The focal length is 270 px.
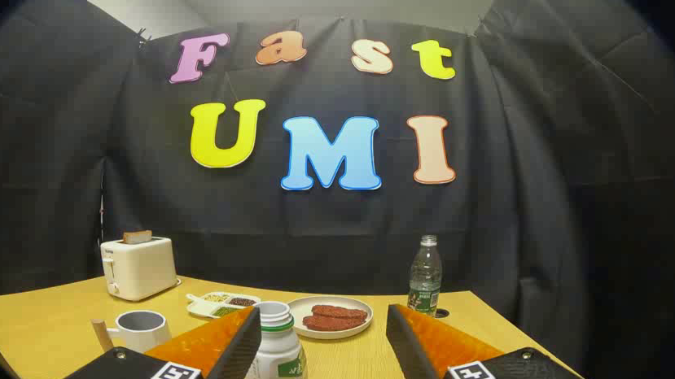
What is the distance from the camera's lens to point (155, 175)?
0.893 metres

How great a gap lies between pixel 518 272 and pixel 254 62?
1.355 metres

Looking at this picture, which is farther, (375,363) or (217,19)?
(217,19)

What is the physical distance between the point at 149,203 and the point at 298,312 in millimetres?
795

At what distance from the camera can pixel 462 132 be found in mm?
901

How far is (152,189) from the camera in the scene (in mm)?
885

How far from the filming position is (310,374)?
0.302 m

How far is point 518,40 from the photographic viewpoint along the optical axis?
2.527 feet

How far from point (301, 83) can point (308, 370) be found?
3.280 ft

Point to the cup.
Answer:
(141,328)

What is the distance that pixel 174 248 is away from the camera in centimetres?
85.3

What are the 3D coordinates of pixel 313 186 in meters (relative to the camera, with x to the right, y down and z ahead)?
(-0.077, -0.011, 0.875)

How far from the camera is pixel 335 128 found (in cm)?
90.4

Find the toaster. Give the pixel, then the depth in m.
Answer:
(138, 267), 0.504 m

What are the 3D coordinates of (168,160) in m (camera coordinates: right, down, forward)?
(-0.663, -0.142, 0.902)

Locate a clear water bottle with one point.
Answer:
(425, 275)

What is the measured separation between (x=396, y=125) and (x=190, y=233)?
0.869 meters

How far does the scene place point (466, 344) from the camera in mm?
86

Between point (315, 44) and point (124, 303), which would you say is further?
point (315, 44)

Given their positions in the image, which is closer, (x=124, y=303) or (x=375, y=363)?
(x=375, y=363)
